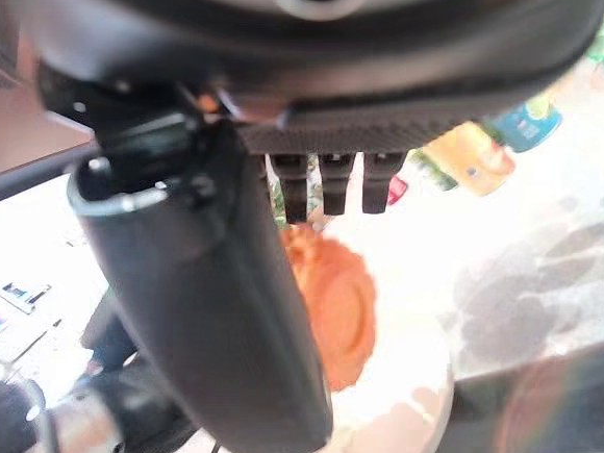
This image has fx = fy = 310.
Determine whether the surface at column 516, row 134 is located at a distance greater than 75 cm from the camera. Answer yes or no. No.
Determine whether the surface at column 500, row 182 is located at a distance greater than 20 cm from the camera. Answer yes or no. Yes.
Determine whether the surface at column 589, row 452 is located at a distance greater than 9 cm from the camera. Answer yes or no. Yes.
